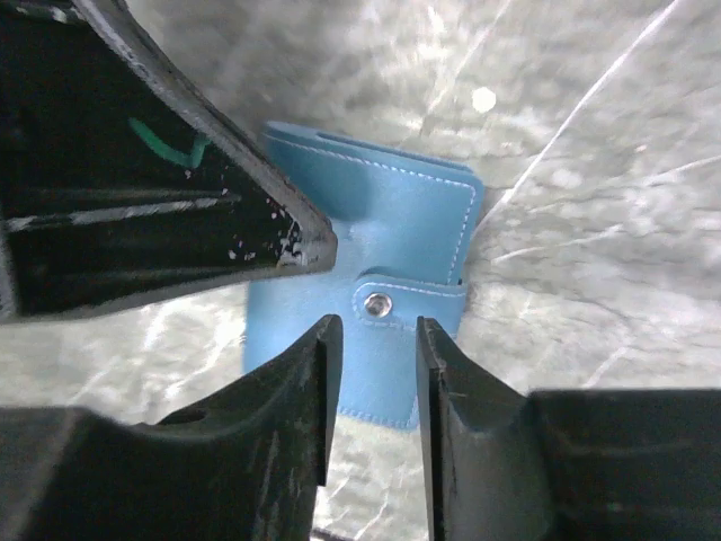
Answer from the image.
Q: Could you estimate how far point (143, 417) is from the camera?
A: Roughly 9.8 in.
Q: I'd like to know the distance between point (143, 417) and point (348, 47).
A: Roughly 7.8 in.
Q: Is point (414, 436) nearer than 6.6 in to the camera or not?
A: No.
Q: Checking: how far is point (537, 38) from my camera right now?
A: Roughly 5.9 in.
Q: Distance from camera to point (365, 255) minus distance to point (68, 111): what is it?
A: Roughly 2.6 in.
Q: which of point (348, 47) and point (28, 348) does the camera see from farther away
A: Point (28, 348).
